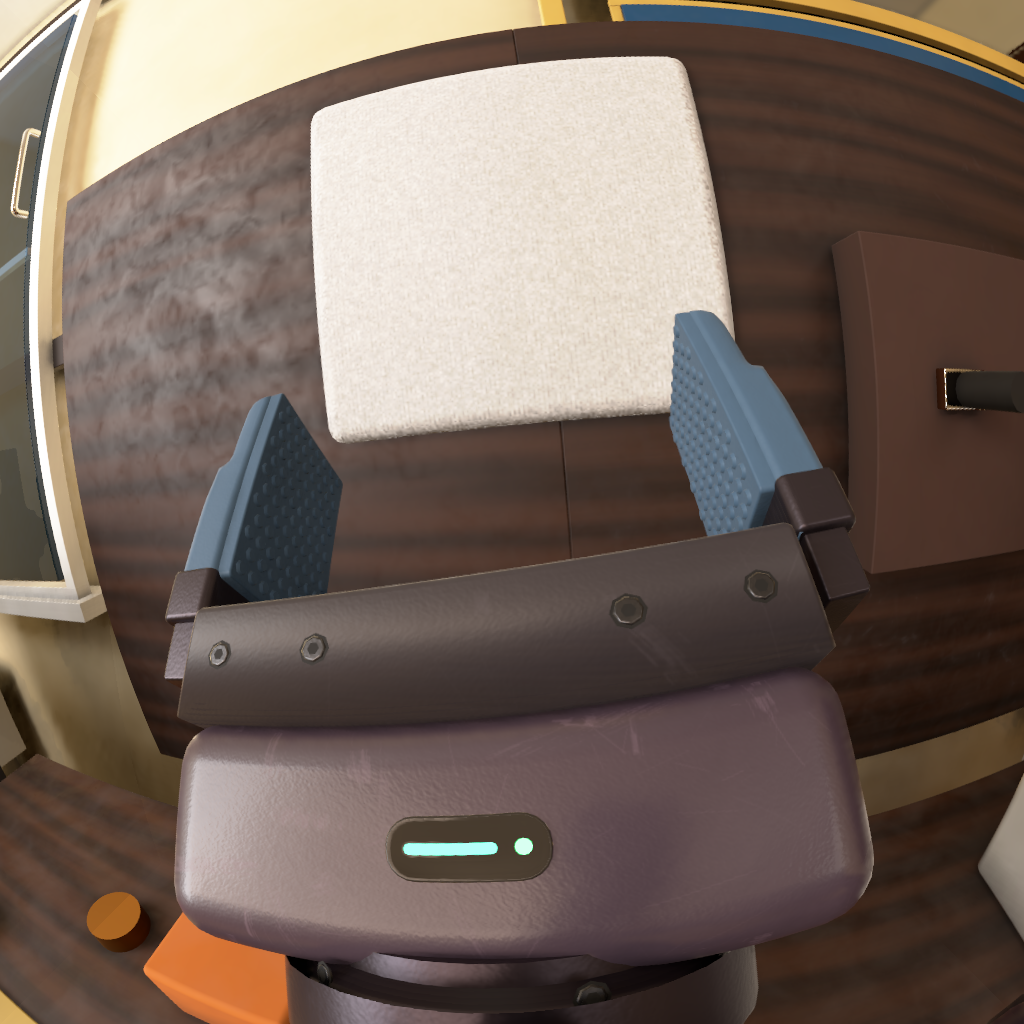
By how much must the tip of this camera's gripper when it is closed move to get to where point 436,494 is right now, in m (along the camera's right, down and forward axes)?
(-0.070, 0.009, 0.393)

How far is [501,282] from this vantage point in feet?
1.491

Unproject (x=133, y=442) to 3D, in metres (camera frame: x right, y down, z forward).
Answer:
(-0.498, -0.091, 0.554)

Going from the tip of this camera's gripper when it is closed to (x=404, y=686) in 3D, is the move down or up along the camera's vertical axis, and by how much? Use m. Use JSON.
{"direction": "down", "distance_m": 0.049}

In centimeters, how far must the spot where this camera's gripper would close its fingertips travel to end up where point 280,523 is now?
5.8

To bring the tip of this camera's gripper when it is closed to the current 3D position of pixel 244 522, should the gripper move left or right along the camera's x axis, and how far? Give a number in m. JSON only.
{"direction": "left", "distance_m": 0.048}

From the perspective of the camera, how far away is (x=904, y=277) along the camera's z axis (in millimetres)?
357

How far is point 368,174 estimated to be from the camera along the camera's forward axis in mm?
441

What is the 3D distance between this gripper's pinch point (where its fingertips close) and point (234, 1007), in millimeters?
333

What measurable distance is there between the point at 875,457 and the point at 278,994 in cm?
60.9

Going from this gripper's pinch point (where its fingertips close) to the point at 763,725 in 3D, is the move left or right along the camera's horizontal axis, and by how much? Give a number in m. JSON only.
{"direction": "right", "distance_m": 0.035}

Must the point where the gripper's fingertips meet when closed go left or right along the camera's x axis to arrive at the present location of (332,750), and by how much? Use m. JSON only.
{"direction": "left", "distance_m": 0.016}

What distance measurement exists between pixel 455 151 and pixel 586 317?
21.9 cm

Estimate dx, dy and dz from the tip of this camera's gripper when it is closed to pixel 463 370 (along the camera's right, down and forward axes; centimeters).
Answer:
(-3.9, -10.7, 34.8)

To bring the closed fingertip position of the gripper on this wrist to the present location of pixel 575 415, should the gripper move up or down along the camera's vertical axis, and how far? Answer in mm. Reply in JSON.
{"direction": "up", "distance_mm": 64}

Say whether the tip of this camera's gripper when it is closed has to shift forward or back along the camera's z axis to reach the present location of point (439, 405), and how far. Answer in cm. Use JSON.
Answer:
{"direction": "forward", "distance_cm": 35.8}

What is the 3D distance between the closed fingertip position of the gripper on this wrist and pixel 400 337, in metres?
0.389

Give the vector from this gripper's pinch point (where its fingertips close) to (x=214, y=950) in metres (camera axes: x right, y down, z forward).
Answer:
(-0.174, 0.293, 0.069)

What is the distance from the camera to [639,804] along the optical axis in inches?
1.92

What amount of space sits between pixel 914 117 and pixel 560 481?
2.087 ft
